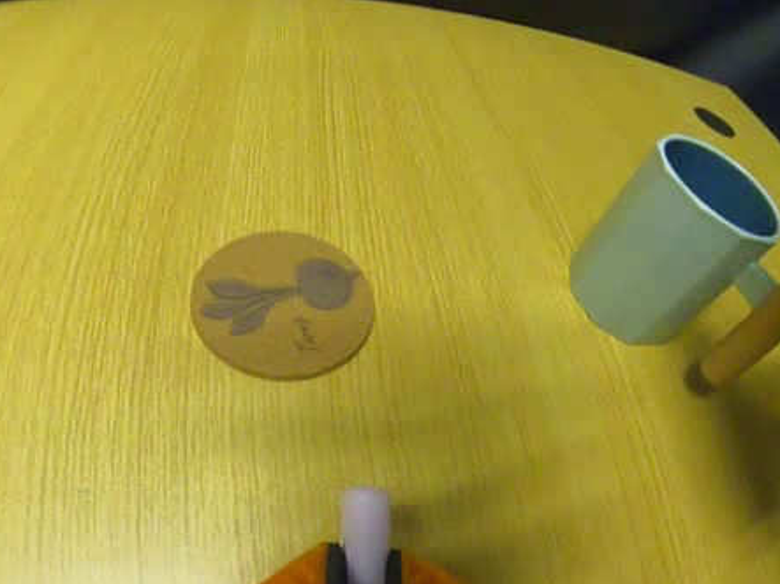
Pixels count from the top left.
the coaster how wide
A. 4.6 centimeters
B. 27.0 centimeters
C. 8.3 centimeters
D. 15.0 centimeters
=> C
How far does the camera sit from the cup?
A. 21.1 centimeters
B. 5.3 centimeters
C. 41.9 centimeters
D. 10.6 centimeters
=> A
How far off is the coaster from whoever took this picture?
A. 64.7 centimeters
B. 40.6 centimeters
C. 16.0 centimeters
D. 25.5 centimeters
=> D
